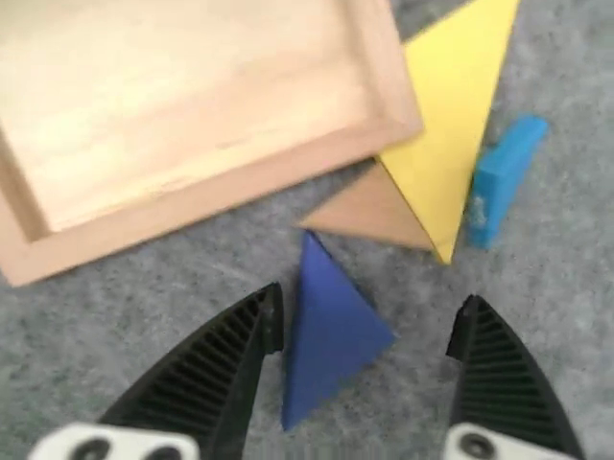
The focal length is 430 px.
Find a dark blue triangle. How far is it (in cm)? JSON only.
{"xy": [340, 334], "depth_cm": 13.9}
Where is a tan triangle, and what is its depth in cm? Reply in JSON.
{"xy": [369, 208], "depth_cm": 13.5}
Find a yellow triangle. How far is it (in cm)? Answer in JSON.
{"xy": [455, 59], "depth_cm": 13.5}
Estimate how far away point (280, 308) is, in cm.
12.6
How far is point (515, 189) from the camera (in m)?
0.149
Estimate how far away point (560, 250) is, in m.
0.165
